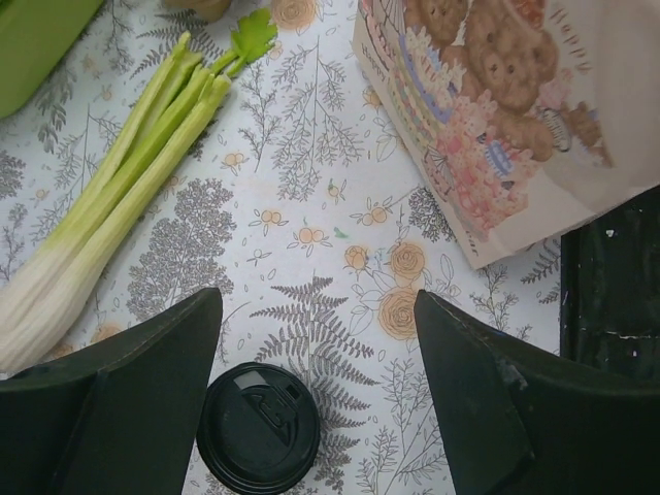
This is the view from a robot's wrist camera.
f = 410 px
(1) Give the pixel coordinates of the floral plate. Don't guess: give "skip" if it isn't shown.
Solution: skip
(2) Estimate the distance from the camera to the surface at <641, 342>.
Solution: About 0.289 m from the camera.
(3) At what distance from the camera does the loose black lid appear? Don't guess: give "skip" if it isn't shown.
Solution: 0.295 m or so.
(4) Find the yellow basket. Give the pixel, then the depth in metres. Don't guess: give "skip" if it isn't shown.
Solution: skip
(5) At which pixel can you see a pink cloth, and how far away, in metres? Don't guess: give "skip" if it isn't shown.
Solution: skip
